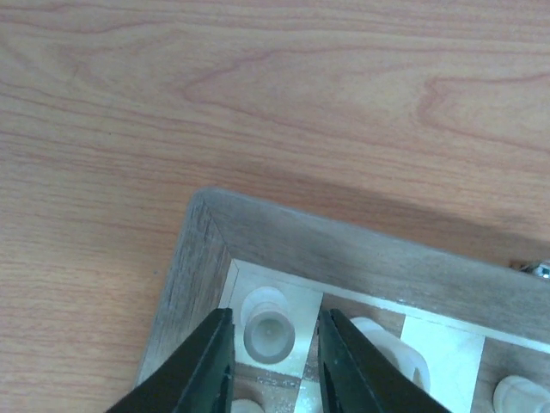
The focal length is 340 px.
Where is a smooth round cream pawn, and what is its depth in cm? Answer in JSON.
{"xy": [270, 335], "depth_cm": 8.3}
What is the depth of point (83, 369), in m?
0.133
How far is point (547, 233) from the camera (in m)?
0.150
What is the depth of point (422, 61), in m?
0.154
